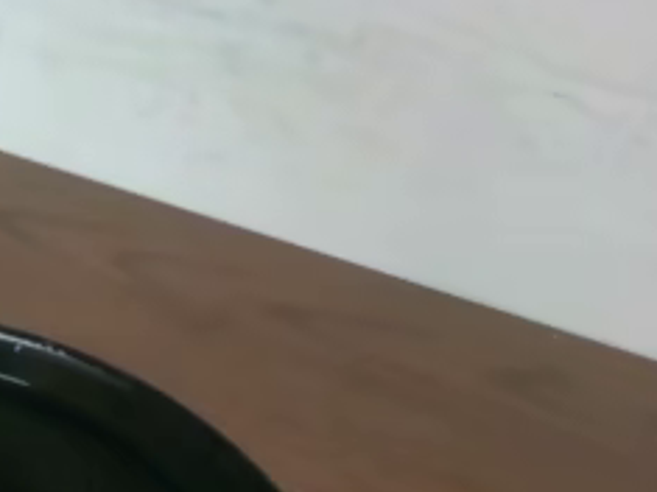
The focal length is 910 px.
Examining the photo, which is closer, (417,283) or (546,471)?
(546,471)

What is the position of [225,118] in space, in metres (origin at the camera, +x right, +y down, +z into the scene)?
(-0.071, -0.086, 0.620)

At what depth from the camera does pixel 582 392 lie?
1.799 feet

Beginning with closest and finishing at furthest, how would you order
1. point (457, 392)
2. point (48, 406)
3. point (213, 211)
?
1. point (48, 406)
2. point (457, 392)
3. point (213, 211)

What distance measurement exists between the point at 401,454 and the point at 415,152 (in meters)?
0.22

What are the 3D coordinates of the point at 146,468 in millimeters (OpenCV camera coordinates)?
(-75, 93, 369)

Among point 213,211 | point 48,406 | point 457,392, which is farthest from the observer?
point 213,211

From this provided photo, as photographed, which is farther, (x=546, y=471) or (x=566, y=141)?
(x=566, y=141)

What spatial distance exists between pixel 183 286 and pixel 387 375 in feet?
0.43

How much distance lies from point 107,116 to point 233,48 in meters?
0.11

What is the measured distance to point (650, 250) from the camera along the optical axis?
589mm

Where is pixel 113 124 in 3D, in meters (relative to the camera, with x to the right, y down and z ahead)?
(-0.153, -0.087, 0.639)

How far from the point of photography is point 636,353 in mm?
611

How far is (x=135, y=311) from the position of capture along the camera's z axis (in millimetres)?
500

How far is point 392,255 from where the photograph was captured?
2.051 ft

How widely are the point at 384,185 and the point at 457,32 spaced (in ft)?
0.34

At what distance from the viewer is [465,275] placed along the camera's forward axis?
2.031 feet

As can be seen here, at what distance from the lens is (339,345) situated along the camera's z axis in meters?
0.52

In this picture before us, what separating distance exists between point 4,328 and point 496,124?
32.4 centimetres

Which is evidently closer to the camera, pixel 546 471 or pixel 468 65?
pixel 546 471

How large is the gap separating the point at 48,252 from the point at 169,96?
150 mm

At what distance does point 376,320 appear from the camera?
564 millimetres

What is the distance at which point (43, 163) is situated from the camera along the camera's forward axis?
0.66 meters
